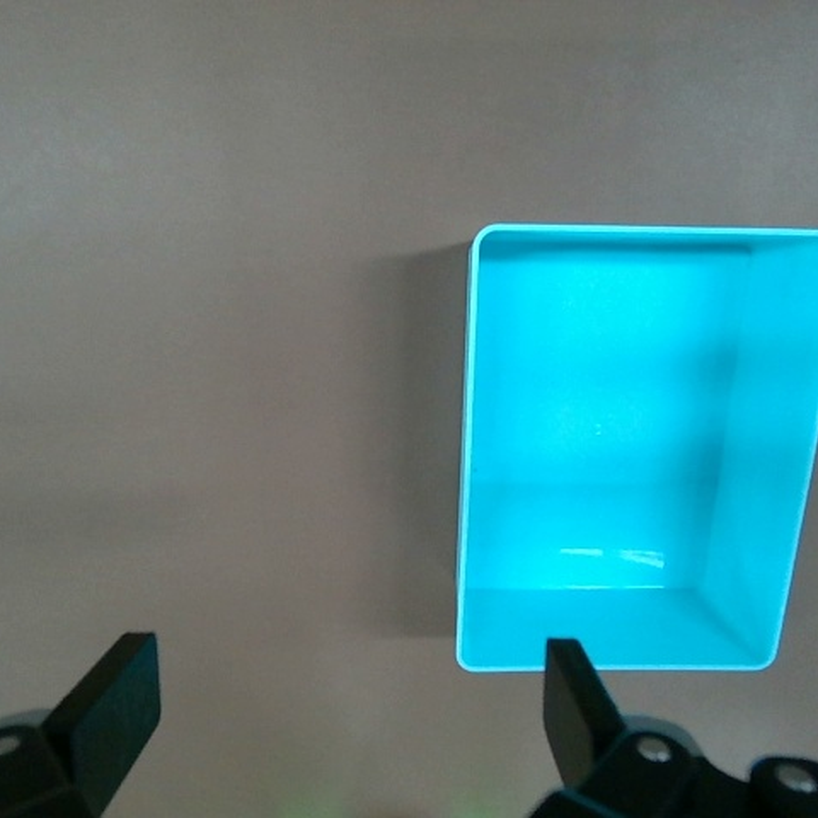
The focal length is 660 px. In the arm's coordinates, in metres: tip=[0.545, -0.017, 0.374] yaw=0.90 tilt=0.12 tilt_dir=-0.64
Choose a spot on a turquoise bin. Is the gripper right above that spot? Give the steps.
Turquoise bin: at (648, 365)
Spot straight below the gripper: (381, 375)
Offset right in the picture ≈ 0.215 m
Offset up in the picture ≈ 0.006 m
Picture right, in the arm's axes = (cos(yaw), sin(yaw)) = (cos(0.90), sin(0.90)) = (0.622, 0.783)
Picture up, in the arm's axes = (-sin(yaw), cos(yaw)) = (-0.783, 0.622)
Move = offset right · picture right + offset up · picture up = 0.215 · (0.622, 0.783) + 0.006 · (-0.783, 0.622) = (0.129, 0.172) m
Target = tip + move = (0.545, -0.017) + (0.129, 0.172) = (0.674, 0.155) m
Distance to move = √(0.129² + 0.172²) = 0.215 m
Lined up (within 0.02 m)? 0.215 ≥ 0.02, so no
